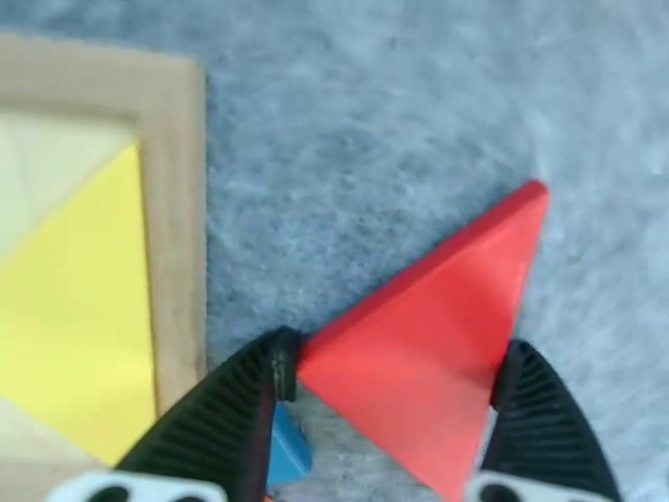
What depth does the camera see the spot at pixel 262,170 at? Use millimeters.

96 mm, roughly.

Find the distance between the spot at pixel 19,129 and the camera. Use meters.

Around 0.089 m.

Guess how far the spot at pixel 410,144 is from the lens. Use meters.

Around 0.093 m.

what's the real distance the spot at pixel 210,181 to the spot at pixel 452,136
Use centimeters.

Around 5.0 cm, point to point.

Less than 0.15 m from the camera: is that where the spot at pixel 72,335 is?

Yes

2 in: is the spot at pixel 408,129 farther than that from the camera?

Yes

